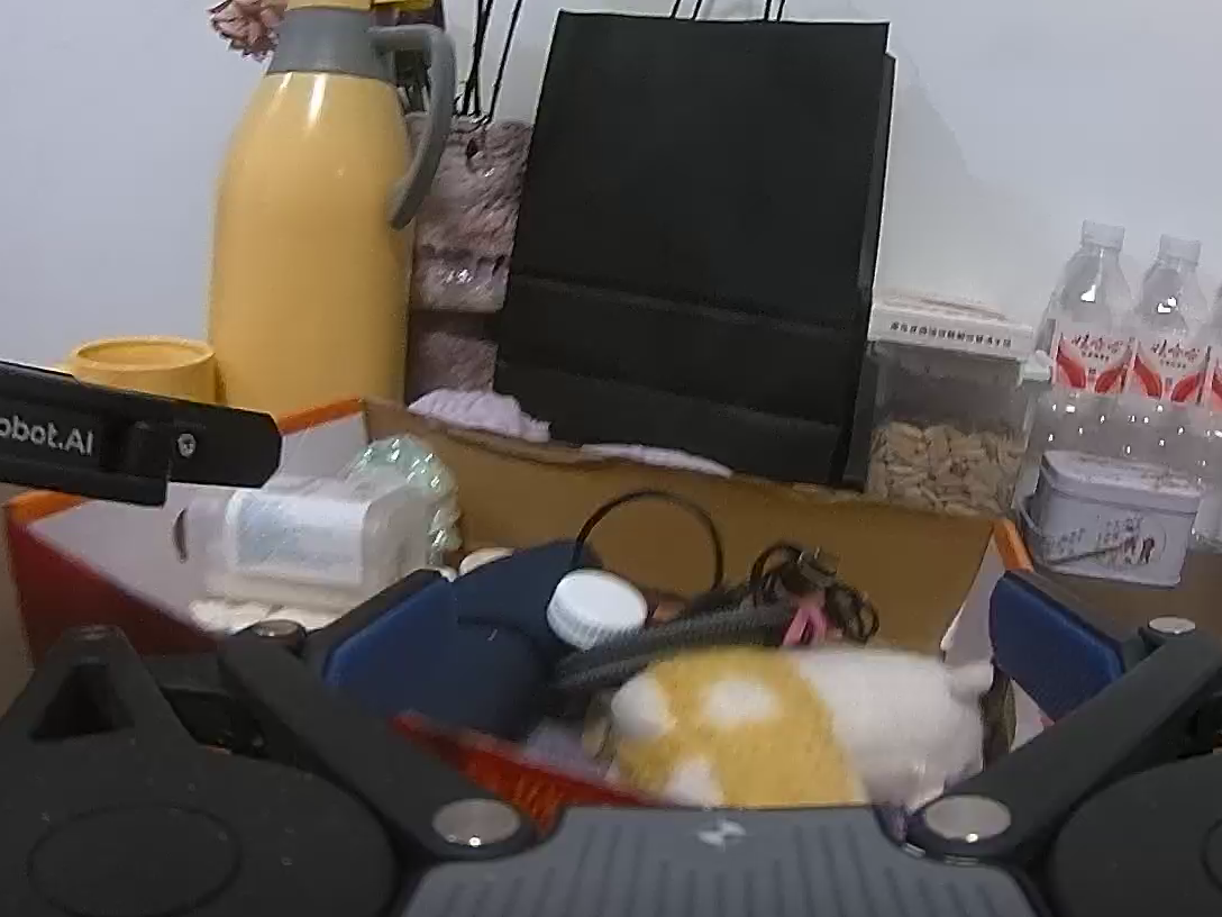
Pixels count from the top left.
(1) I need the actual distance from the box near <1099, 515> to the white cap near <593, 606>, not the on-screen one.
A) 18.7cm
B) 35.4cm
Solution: B
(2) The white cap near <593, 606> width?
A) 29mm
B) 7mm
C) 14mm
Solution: A
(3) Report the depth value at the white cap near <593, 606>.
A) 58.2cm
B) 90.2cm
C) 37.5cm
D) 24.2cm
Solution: D
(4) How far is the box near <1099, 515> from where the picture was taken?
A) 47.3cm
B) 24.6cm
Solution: A
